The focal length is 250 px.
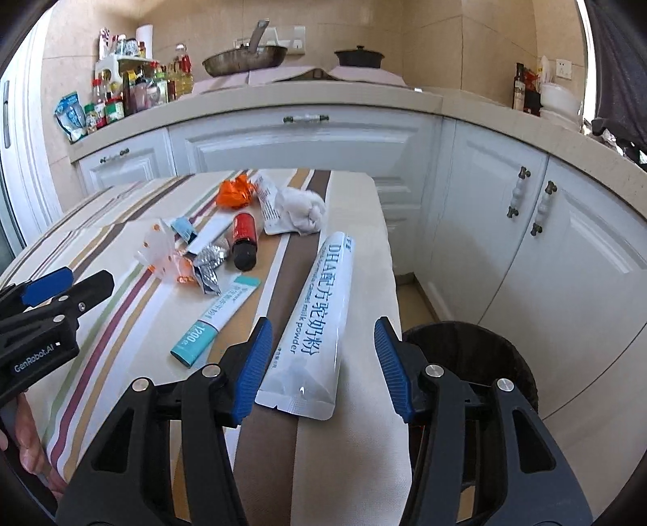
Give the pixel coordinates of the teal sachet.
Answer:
[214, 320]

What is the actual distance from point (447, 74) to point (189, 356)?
1039 mm

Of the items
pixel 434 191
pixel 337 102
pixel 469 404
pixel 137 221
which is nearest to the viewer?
pixel 469 404

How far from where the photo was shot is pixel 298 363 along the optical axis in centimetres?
12.4

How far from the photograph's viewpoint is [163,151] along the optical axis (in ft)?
1.788

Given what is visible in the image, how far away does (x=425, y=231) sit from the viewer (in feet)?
2.776

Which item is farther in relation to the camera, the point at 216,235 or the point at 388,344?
the point at 216,235

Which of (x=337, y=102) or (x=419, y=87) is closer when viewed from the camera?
(x=337, y=102)

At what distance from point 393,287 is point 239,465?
6.37 inches

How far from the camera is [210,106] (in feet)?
1.640

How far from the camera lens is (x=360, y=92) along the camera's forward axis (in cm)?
53.5

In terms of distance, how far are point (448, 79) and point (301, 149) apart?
0.621 metres

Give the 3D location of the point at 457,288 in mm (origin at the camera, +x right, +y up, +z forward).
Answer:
(407, -84, 684)

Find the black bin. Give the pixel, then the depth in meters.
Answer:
(477,356), 0.350 meters

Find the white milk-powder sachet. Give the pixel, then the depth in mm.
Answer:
(320, 300), 150 mm

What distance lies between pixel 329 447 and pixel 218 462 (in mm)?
76

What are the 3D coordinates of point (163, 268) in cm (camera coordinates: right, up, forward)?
(-13.7, -0.6, 18.1)

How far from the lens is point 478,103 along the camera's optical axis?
16.63 inches

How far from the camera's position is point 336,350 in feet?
0.422

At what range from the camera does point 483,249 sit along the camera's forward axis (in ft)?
1.806
